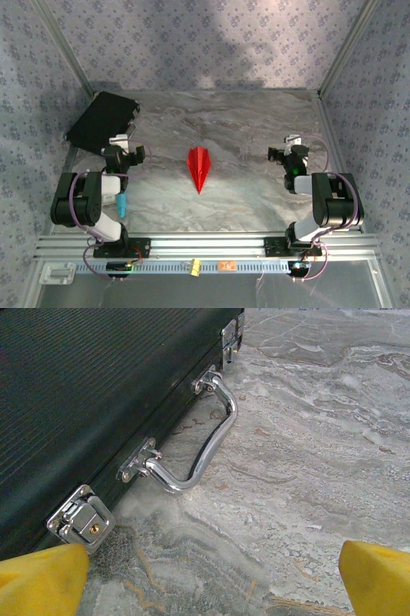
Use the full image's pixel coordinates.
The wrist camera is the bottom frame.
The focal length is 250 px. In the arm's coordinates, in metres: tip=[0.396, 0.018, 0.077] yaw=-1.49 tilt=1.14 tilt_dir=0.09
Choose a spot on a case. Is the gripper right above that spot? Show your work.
Case: at (77, 392)
Where the gripper would land: (213, 595)
Gap right in the image: about -0.081 m
Gap up in the image: about 0.095 m
Image right, in the arm's axes = (cos(yaw), sin(yaw)) = (cos(-1.49), sin(-1.49)) = (0.081, -0.997)
Image up, in the arm's axes = (-sin(yaw), cos(yaw)) = (0.997, 0.081)
Move = gap right * image right + gap up * image up = -0.081 * (0.081, -0.997) + 0.095 * (0.997, 0.081) = (0.088, 0.088) m
Goal = tip + move = (0.396, 0.018) + (0.088, 0.088) = (0.484, 0.106) m
Length of the move = sqrt(0.088^2 + 0.088^2) = 0.124 m
Lined up (within 0.02 m)? 0.124 >= 0.02, so no
